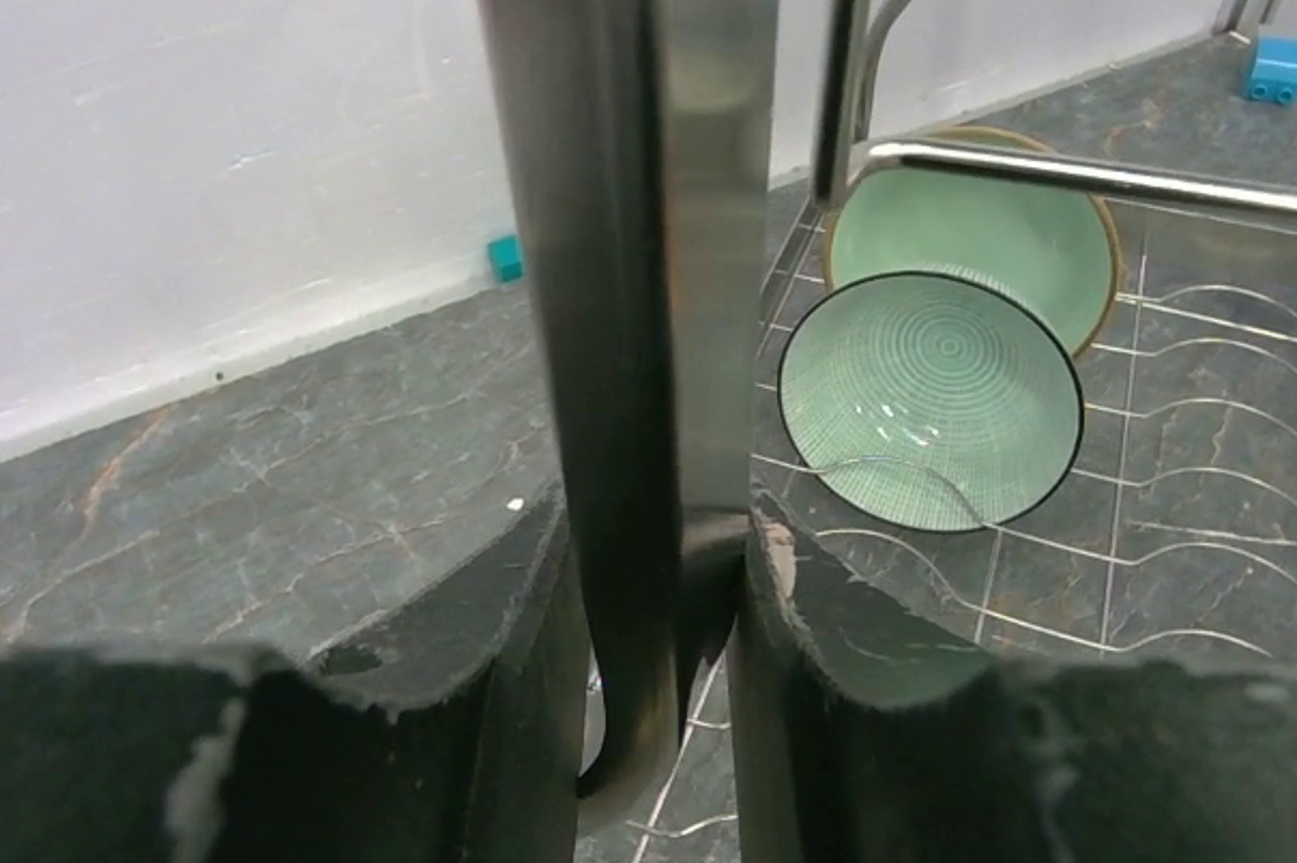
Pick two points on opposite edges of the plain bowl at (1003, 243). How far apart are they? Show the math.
Real span ~ 11.5 cm
Edges: (842, 208), (1111, 283)
Span in pixels = sqrt((1111 - 842)**2 + (283 - 208)**2) = 279 px
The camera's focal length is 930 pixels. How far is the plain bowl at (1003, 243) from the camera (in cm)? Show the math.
Depth = focal length * real span / span in pixels = 930 * 11.5 / 279 = 38.3 cm
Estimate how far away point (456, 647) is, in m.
0.076
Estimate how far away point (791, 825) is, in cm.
7.4
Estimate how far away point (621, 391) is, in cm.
8.1
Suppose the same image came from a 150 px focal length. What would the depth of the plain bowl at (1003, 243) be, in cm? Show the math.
Depth = focal length * real span / span in pixels = 150 * 11.5 / 279 = 6.2 cm
